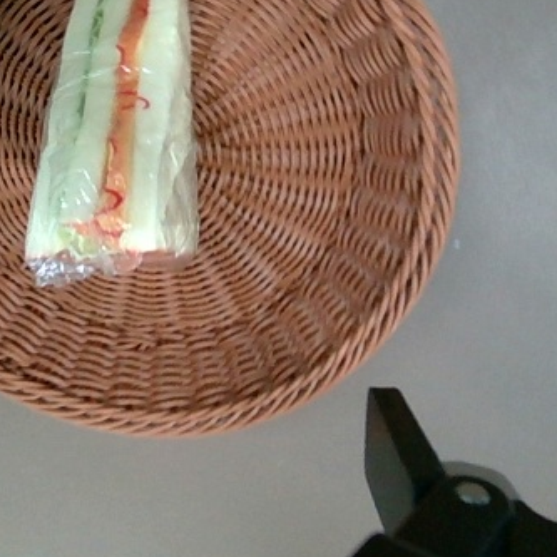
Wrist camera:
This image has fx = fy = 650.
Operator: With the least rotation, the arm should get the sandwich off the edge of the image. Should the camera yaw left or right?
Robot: right
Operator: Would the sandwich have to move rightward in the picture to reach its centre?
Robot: yes
